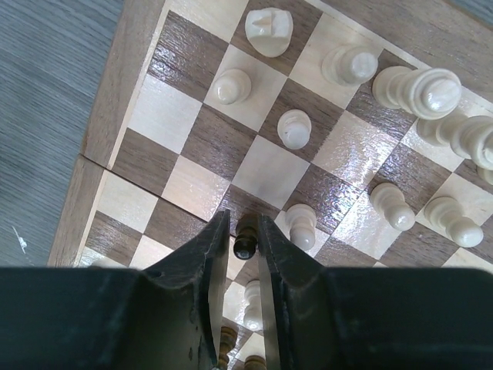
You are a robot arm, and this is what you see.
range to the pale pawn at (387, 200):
0.138 m
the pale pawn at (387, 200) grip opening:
0.014 m
